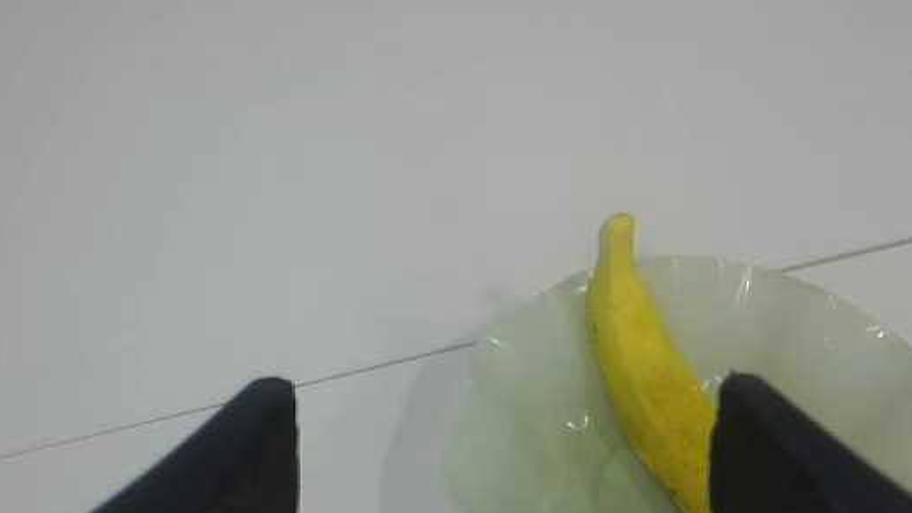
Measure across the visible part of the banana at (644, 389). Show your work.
Real size: about 4.0 cm
Opposite edges: (614, 403), (691, 369)
Apparent size = sqrt((691 - 614)^2 + (403 - 369)^2) = 84 px
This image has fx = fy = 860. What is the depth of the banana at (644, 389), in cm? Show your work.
Depth = focal length * real size / apparent size = 860 * 4.0 / 84 = 41.0 cm
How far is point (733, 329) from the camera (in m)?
0.429
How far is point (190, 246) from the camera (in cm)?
53.1
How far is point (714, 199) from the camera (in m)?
0.555
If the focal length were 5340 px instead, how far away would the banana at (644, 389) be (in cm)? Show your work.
Depth = focal length * real size / apparent size = 5340 * 4.0 / 84 = 254.3 cm
